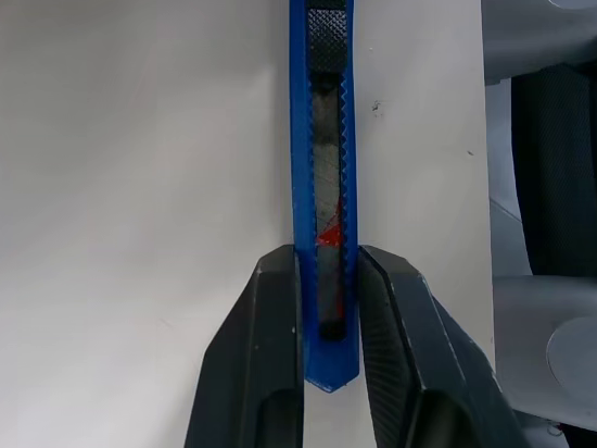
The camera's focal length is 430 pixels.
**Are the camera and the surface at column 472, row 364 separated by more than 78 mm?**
no

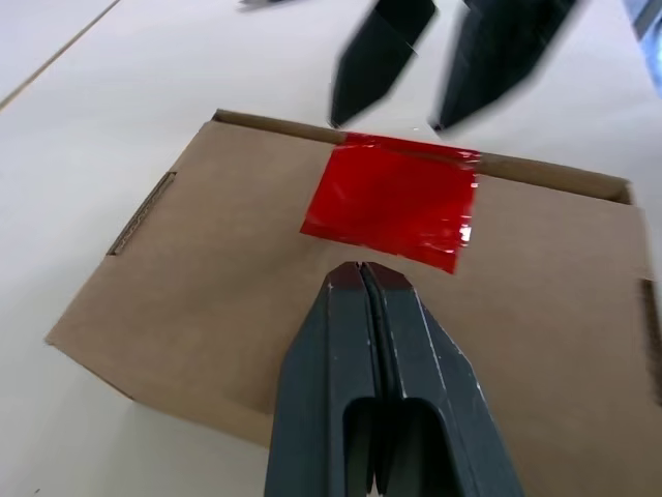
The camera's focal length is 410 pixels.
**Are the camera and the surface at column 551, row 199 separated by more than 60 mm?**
yes

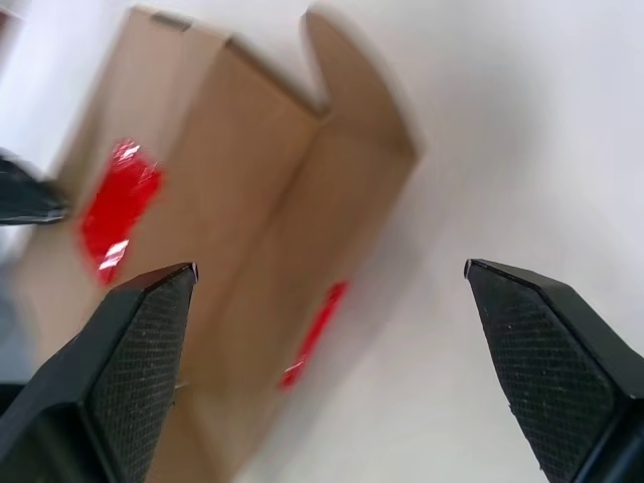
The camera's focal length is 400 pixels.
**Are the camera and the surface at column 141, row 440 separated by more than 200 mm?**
no

